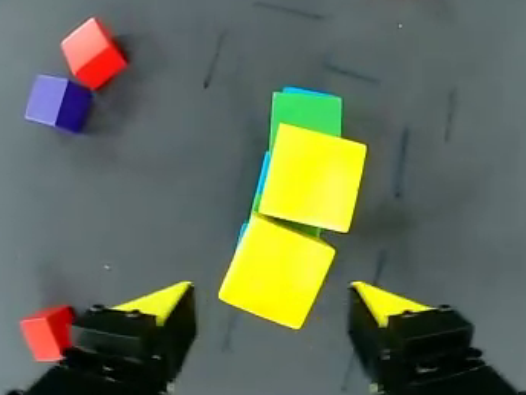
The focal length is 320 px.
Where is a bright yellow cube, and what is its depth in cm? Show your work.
Pixel: (315, 167)
Edges: (303, 224), (323, 133)
Span in the image = sqrt((323 - 303)^2 + (224 - 133)^2) = 93 px
Actual span: about 3.0 cm
Depth = focal length * actual span / span in the image = 320 * 3.0 / 93 = 10.3 cm
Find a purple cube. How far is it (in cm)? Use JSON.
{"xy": [57, 104], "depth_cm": 15.6}
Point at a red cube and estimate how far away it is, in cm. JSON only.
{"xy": [95, 58], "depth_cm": 16.3}
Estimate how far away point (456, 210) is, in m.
0.195
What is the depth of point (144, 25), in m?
0.195
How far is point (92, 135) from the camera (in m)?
0.186
